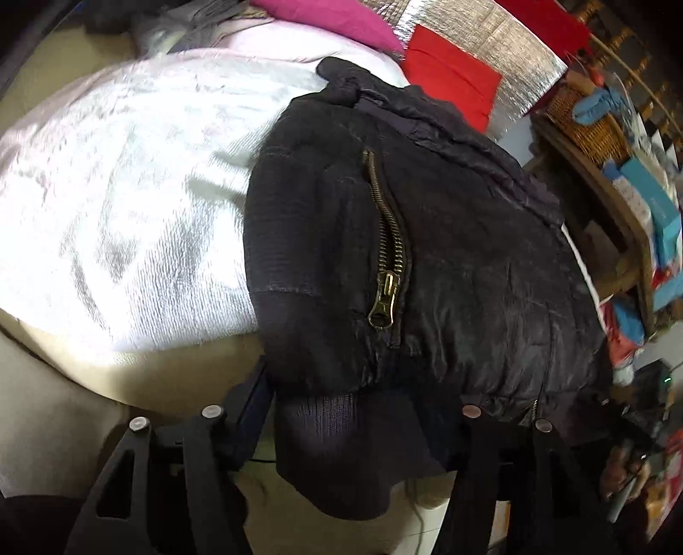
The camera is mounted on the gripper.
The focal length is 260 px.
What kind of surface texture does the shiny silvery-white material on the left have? Crinkled, with fine ridges
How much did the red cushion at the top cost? The photo can't show that
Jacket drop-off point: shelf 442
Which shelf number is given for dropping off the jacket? Shelf 442
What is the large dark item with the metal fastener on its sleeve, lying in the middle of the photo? It is a dark jacket.
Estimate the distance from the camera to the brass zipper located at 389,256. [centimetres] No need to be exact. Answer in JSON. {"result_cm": 14}
